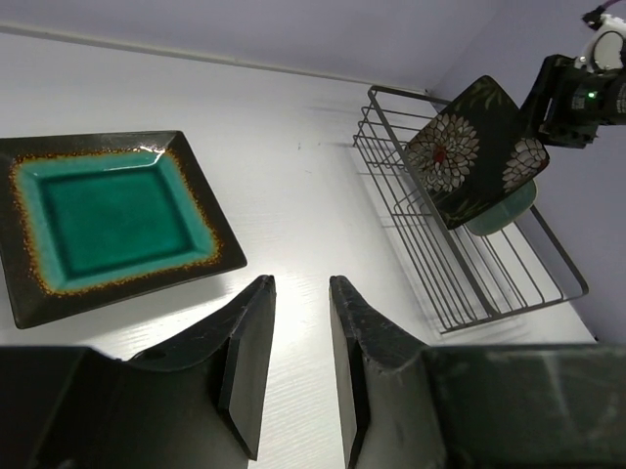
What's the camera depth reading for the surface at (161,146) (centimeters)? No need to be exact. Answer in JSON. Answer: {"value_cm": 45}
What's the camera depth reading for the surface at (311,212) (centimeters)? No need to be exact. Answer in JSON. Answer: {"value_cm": 55}
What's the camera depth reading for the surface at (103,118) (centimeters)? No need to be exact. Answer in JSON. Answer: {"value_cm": 48}
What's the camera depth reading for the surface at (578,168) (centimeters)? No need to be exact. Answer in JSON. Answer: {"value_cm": 74}
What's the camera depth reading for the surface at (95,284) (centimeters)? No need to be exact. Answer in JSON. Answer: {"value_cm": 34}
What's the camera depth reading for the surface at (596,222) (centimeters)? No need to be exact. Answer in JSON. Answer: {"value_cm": 73}
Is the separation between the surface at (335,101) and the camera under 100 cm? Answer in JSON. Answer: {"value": true}
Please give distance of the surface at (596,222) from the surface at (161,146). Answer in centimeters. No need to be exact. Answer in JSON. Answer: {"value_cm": 78}
